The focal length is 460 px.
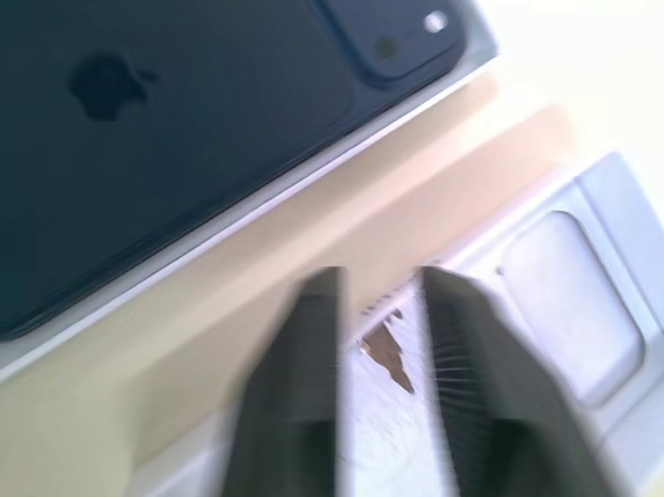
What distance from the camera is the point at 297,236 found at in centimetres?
15.3

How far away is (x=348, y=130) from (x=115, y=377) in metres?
0.100

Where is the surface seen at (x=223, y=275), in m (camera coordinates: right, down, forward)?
(-0.034, 0.008, 0.143)

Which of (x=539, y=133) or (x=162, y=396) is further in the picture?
(x=539, y=133)

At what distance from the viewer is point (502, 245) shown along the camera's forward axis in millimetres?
178

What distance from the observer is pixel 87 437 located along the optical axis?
131 mm

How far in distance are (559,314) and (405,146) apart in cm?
9.3

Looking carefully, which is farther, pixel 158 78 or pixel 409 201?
pixel 409 201

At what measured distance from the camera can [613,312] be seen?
19.2cm

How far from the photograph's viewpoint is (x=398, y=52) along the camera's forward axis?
0.480 ft

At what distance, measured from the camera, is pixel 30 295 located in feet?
0.364

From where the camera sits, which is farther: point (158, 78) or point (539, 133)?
point (539, 133)

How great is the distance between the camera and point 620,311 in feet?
0.632

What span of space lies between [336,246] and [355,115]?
44 millimetres

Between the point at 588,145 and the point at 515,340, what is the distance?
0.162 m

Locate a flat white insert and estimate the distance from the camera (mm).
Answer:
[574, 302], 186 mm

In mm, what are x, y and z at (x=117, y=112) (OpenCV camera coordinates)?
(-56, -35, 119)

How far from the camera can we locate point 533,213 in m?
0.182
